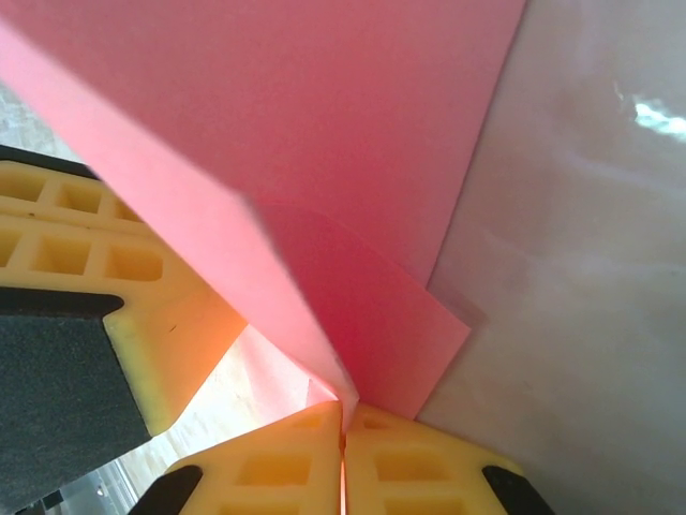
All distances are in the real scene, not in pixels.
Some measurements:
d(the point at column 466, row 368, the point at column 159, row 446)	200 mm
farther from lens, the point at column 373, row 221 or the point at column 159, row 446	The point at column 159, row 446
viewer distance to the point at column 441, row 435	73 mm
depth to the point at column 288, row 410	112 mm
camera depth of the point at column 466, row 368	67 mm
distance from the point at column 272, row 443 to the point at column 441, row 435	29 mm
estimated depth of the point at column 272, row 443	71 mm
